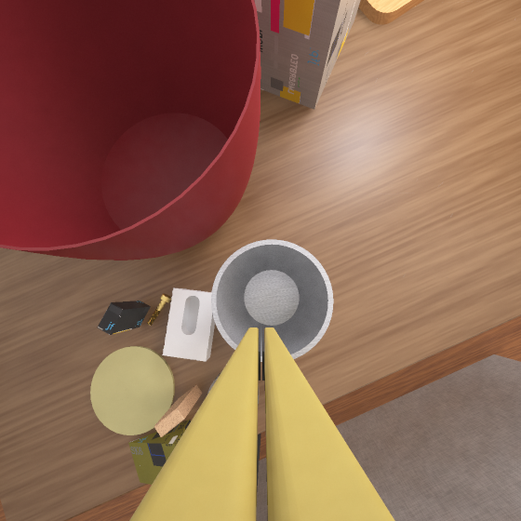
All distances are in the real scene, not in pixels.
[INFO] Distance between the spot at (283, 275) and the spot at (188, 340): 0.12m
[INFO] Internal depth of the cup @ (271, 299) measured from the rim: 0.09m
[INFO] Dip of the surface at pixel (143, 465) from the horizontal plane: 34°
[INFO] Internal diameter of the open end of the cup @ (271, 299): 0.08m
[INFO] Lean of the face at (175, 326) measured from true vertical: 90°
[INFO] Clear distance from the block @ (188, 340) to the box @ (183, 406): 0.03m
